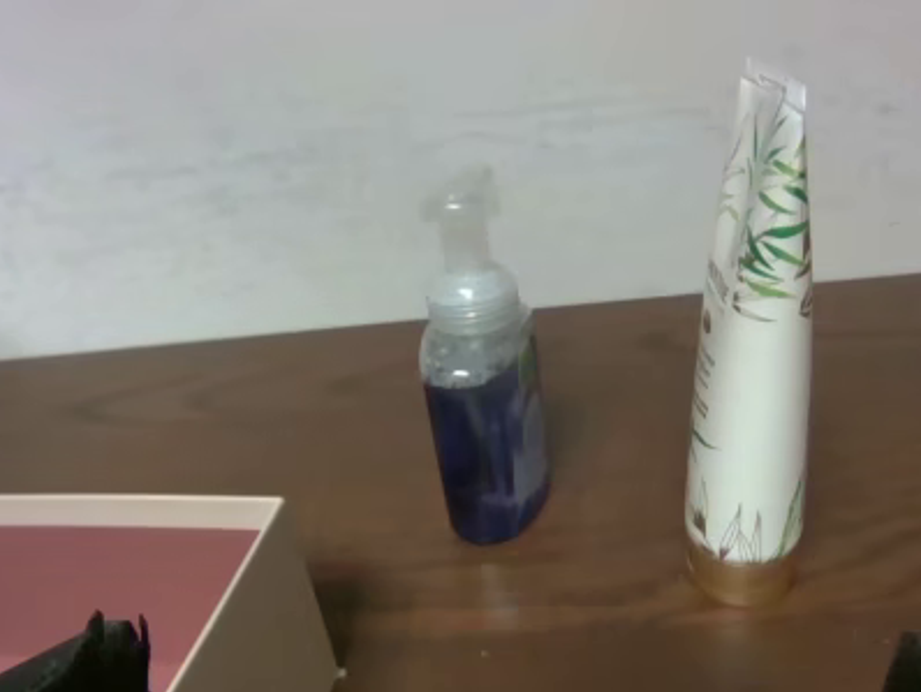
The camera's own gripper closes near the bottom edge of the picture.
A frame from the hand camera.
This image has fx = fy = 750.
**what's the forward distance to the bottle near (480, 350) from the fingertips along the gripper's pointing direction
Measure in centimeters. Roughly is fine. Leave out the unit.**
24

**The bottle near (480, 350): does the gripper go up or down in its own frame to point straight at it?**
down

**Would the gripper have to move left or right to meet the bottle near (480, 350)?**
left

